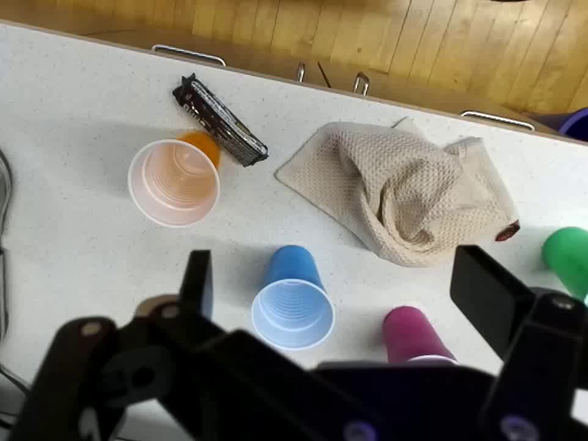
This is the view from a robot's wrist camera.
[request] Find the distance between the brown foil-wrapped snack bar near (x=196, y=98) and the purple cup near (x=414, y=345).
[reply] Around 0.383 metres.
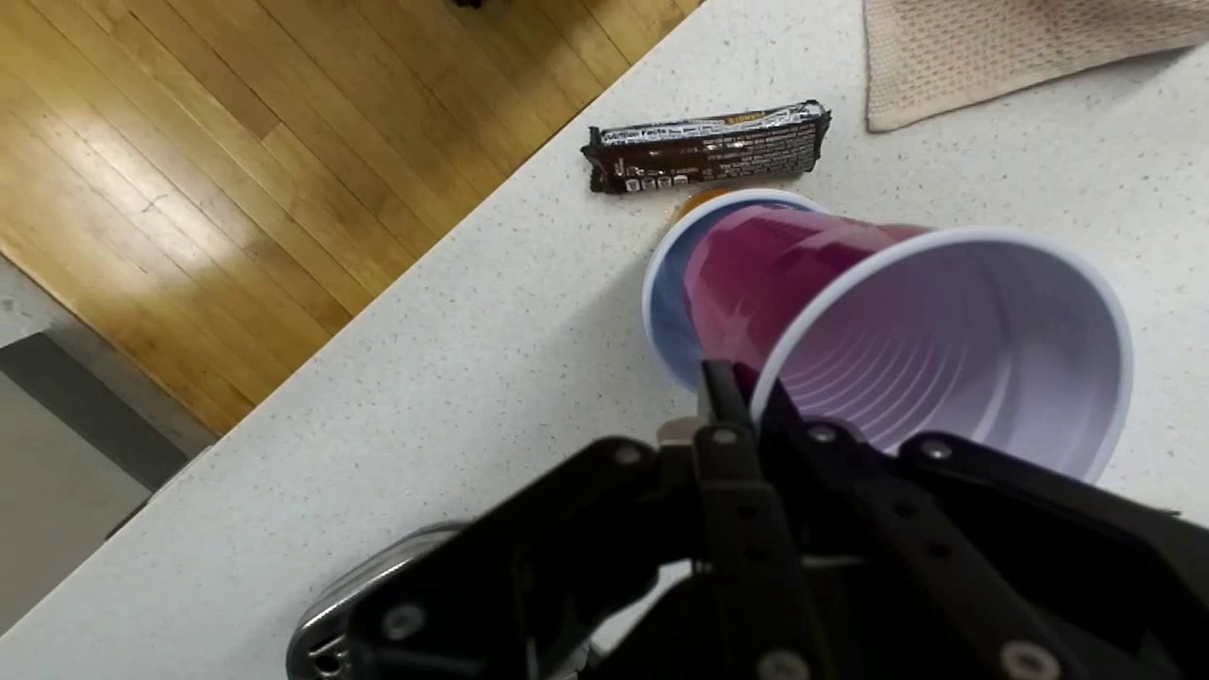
[request] Find the distance between the brown foil-wrapped snack bar near (x=648, y=157) and the magenta cup near (x=921, y=329).
[reply] Around 0.188 metres.
